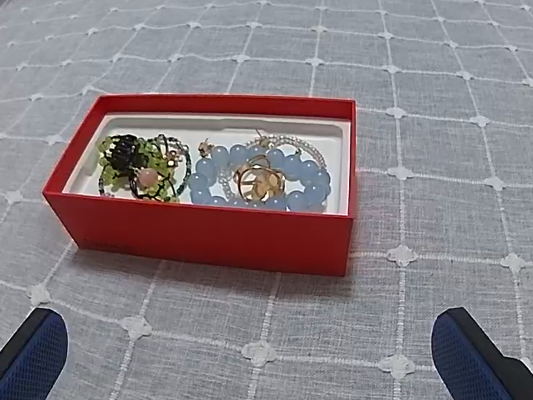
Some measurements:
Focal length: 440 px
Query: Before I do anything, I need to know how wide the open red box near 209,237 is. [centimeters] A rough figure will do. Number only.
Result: 11
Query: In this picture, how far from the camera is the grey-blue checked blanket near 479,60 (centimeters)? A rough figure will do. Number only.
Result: 39
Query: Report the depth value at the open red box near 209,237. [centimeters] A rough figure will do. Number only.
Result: 24
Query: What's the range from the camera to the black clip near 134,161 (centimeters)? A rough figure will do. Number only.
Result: 27
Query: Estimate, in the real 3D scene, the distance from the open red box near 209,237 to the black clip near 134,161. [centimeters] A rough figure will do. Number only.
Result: 7
